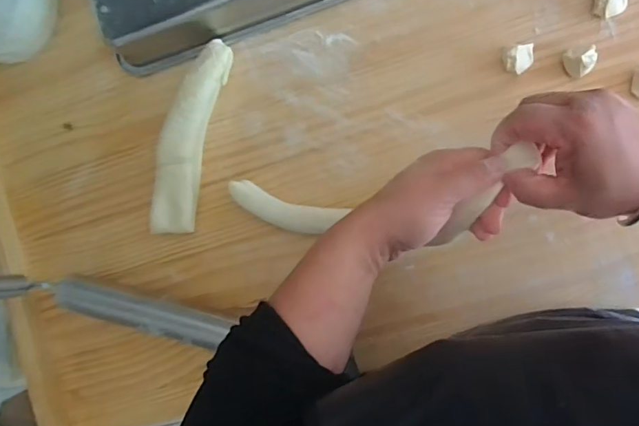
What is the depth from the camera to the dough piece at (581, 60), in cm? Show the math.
Edges: (561, 61), (597, 61)
Actual size across the view ≈ 3.1 cm
Size in pixels = 597 − 561 = 36 px
Focal length ≈ 470 px
Depth = focal length × actual size / size in pixels = 470 × 3.1 / 36 = 40.5 cm
